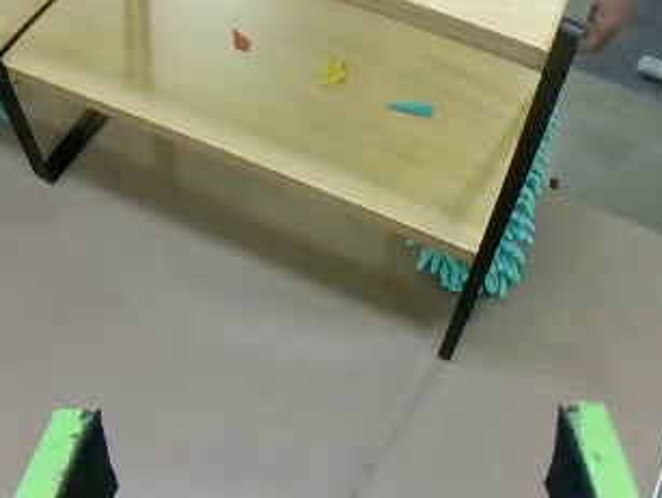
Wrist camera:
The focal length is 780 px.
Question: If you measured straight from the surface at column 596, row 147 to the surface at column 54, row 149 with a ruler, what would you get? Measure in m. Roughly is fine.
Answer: 1.22 meters

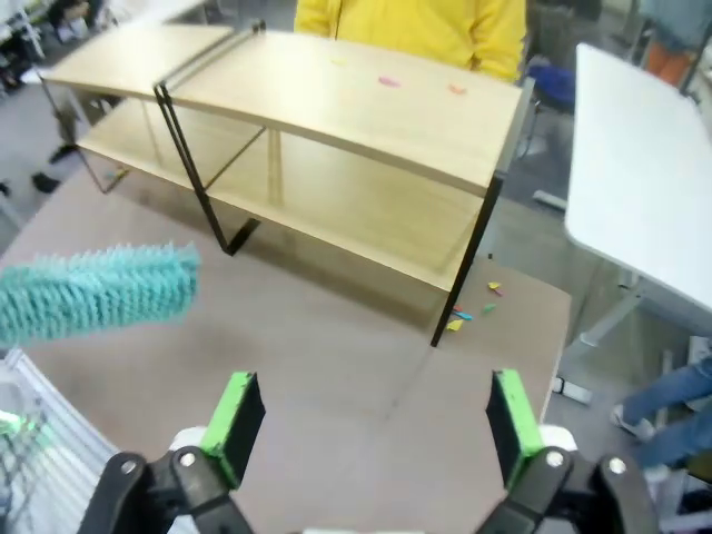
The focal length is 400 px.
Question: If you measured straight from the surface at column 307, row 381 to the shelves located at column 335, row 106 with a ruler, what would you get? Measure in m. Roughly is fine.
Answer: 0.38 meters

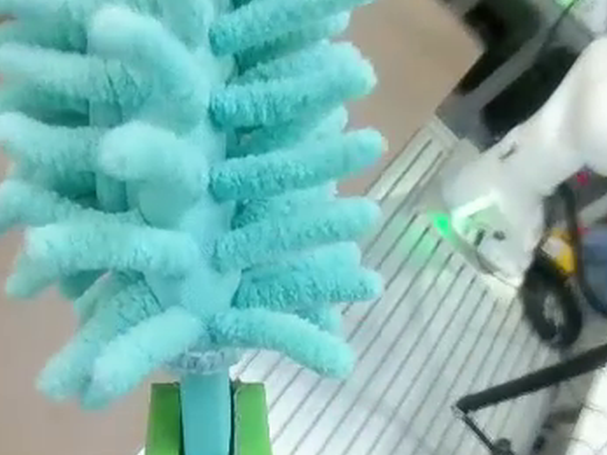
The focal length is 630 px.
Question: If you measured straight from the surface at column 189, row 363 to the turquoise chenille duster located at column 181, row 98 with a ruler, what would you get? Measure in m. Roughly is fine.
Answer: 0.05 meters

